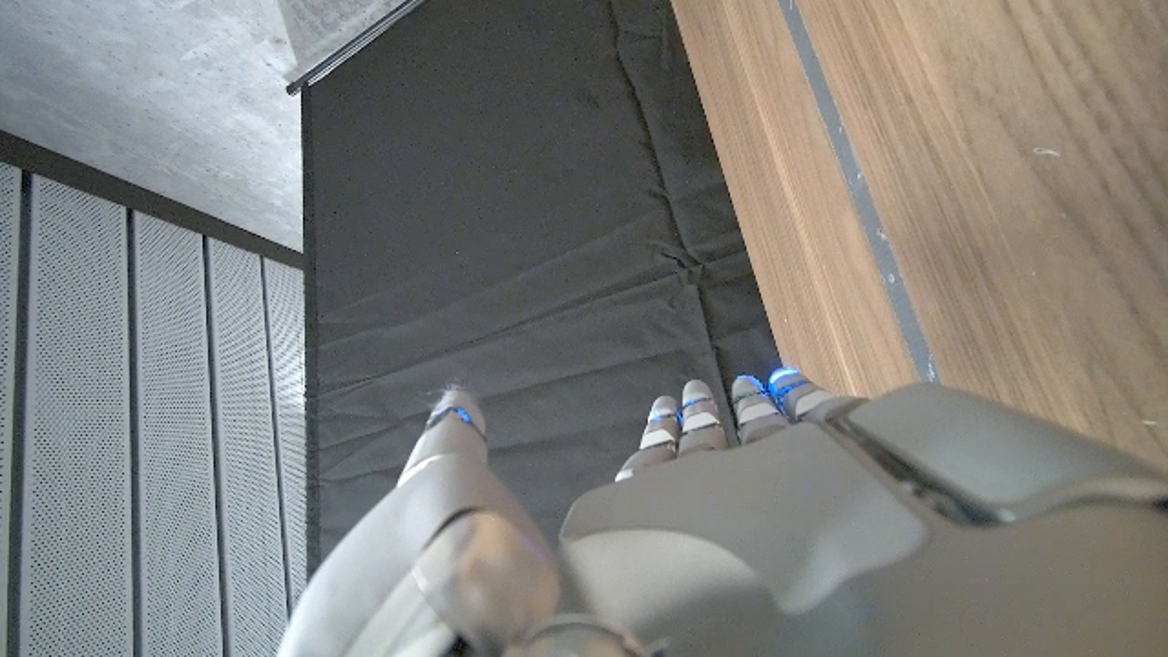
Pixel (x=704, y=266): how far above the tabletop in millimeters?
39 mm
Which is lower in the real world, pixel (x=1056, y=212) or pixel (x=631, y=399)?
Pixel (x=1056, y=212)
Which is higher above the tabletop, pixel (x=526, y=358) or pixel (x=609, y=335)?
Pixel (x=526, y=358)
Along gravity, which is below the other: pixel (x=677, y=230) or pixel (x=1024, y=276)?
Pixel (x=1024, y=276)
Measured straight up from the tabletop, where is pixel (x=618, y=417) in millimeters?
218 mm
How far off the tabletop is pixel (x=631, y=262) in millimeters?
141 mm
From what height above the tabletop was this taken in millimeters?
132 mm
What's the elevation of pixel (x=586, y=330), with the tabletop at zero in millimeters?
238 mm
